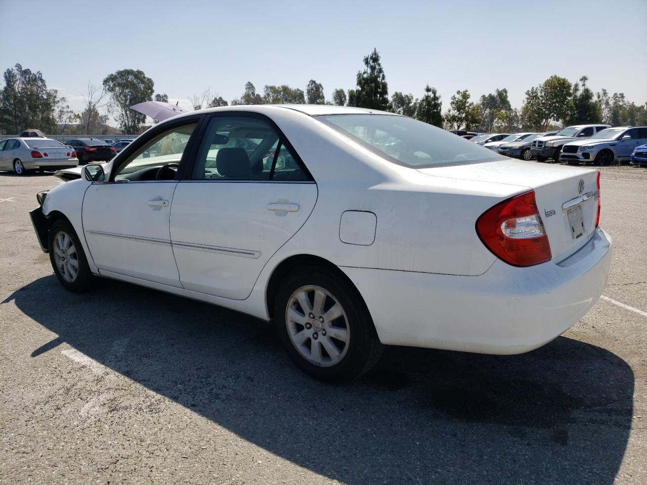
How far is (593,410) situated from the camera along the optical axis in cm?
272

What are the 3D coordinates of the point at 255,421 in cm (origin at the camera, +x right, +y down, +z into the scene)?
(-36, 96, 272)

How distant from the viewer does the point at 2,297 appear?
484 cm

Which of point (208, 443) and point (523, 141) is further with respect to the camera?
point (523, 141)

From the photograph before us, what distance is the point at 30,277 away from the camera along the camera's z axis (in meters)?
5.48

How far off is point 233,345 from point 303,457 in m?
1.44

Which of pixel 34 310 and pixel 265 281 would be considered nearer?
pixel 265 281

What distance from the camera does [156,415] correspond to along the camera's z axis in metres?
2.79

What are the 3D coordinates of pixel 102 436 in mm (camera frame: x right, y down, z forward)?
(-1128, 991, 2600)

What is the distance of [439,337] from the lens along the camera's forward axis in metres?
2.61

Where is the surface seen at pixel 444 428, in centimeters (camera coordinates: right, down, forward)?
(62, 95, 261)

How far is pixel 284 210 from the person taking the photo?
303 cm

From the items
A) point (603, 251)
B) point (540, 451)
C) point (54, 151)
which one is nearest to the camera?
point (540, 451)

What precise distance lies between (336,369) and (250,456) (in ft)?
2.46

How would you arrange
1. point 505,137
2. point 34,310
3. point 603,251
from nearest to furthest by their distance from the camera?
point 603,251
point 34,310
point 505,137

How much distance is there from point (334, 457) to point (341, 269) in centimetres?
96

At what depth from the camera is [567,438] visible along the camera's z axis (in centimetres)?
248

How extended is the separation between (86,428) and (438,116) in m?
54.1

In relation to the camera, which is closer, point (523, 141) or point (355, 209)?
point (355, 209)

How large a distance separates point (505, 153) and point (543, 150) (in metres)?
3.28

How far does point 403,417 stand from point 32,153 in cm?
2072

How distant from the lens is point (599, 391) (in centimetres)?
292

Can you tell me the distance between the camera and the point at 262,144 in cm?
339
